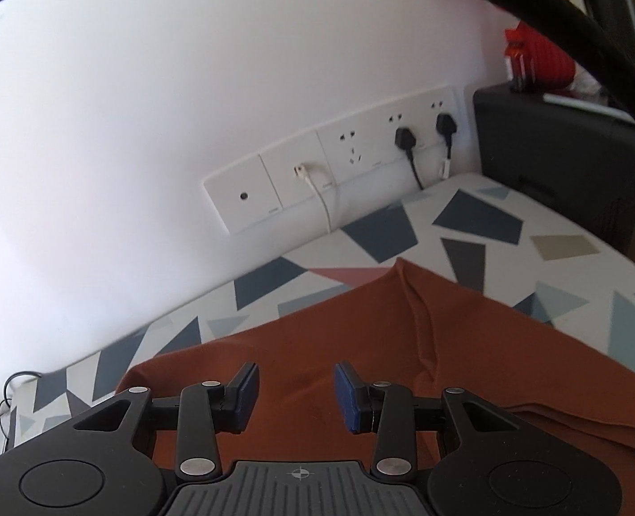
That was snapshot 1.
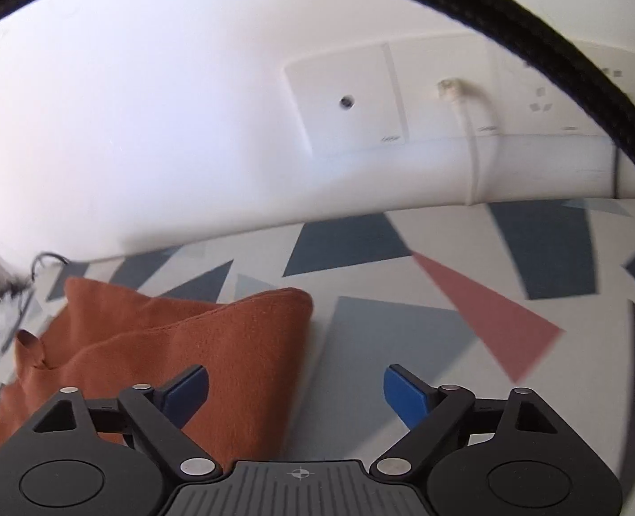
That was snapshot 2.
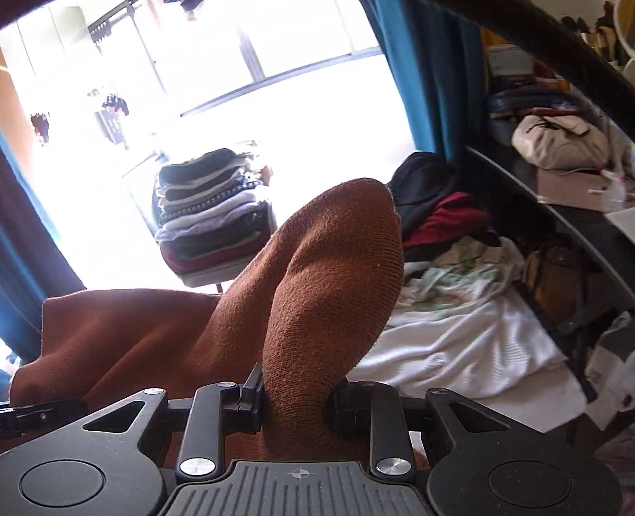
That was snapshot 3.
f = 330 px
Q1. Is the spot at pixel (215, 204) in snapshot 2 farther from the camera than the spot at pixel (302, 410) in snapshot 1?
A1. Yes.

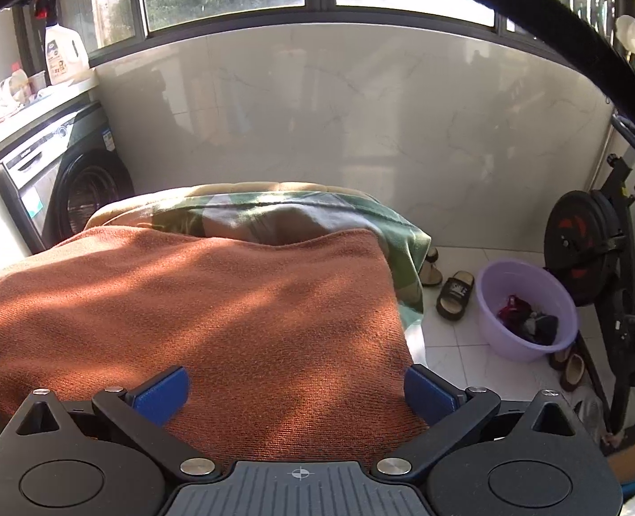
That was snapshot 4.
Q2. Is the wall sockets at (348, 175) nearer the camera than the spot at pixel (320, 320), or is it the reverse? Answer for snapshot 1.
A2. The spot at pixel (320, 320).

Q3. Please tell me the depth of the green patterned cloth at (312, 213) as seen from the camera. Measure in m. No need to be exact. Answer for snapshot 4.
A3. 0.31 m.

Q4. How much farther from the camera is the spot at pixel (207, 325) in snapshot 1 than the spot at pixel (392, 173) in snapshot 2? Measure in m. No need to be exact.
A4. 0.14 m.

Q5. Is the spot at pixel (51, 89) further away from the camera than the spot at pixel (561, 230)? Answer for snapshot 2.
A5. Yes.

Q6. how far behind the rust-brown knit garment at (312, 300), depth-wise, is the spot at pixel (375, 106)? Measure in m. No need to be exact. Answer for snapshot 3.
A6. 2.17 m.

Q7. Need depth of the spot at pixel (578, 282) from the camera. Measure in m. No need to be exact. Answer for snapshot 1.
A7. 0.28 m.

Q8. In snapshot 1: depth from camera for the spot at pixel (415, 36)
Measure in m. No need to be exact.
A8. 0.41 m.

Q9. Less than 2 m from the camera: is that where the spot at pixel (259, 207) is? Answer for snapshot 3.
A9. Yes.

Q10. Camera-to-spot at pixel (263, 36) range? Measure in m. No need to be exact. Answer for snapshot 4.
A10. 0.99 m.

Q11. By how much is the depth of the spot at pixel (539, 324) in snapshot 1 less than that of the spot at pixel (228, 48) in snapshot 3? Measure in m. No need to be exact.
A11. 1.89 m.

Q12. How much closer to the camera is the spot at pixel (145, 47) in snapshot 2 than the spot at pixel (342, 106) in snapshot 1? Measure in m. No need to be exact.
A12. 0.19 m.

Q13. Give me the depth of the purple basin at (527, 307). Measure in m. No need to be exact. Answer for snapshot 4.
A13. 1.20 m.

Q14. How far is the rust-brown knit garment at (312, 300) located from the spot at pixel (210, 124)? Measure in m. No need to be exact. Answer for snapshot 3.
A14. 2.60 m.

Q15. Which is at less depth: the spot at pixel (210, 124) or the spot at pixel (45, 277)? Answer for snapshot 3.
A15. The spot at pixel (45, 277).

